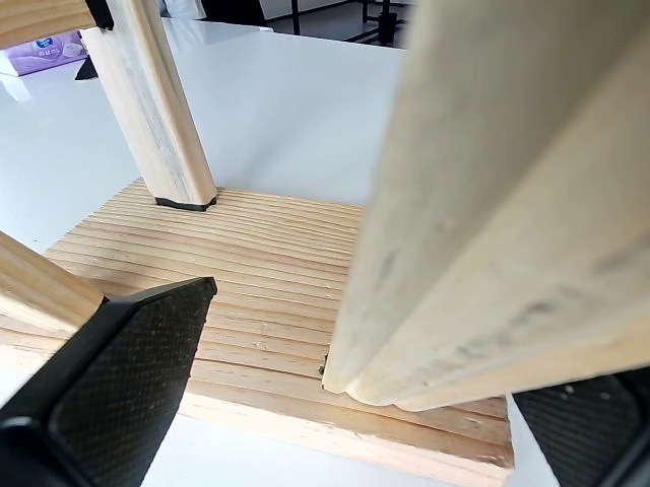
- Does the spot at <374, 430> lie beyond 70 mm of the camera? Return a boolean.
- True
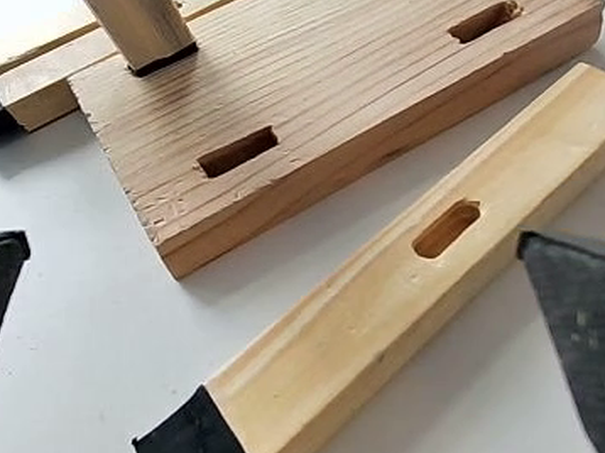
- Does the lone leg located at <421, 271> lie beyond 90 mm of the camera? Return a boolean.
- True
